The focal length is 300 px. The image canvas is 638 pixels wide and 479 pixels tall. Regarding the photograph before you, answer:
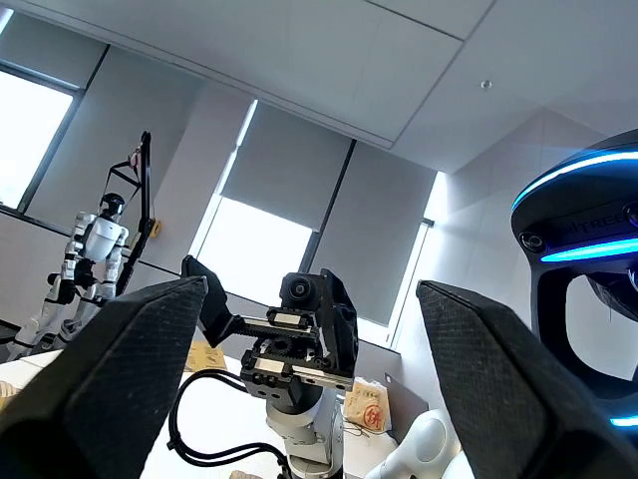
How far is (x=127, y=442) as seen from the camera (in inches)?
2.42

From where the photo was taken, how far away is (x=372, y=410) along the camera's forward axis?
1.04m

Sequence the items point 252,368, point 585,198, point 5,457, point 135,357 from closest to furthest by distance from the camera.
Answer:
1. point 5,457
2. point 135,357
3. point 585,198
4. point 252,368

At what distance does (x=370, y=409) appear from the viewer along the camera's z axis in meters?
1.04

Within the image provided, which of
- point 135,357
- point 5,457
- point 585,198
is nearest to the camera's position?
point 5,457

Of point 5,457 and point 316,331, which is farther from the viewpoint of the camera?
point 316,331

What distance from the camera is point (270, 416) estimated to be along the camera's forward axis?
0.831ft

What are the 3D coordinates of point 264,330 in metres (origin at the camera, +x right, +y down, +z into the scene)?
(-0.041, 0.052, 0.227)

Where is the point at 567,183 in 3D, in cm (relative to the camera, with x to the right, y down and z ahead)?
(12.0, -3.8, 14.6)

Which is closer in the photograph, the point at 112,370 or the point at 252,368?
the point at 112,370

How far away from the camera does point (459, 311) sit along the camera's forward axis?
7.4cm

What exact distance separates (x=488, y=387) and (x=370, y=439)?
3.539 feet

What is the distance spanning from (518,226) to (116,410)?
0.679ft

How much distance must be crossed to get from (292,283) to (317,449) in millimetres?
158

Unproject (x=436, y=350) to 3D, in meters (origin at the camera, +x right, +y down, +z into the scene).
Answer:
(0.034, 0.026, 0.088)

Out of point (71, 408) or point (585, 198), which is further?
point (585, 198)

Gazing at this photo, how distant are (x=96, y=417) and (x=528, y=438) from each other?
7.4 cm

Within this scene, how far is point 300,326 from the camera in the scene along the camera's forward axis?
0.719ft

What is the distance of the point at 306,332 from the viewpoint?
0.22 metres

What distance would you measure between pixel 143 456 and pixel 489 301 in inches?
3.40

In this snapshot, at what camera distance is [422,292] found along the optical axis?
0.10 m

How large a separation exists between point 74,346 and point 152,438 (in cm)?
2.9

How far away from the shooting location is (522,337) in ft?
0.20
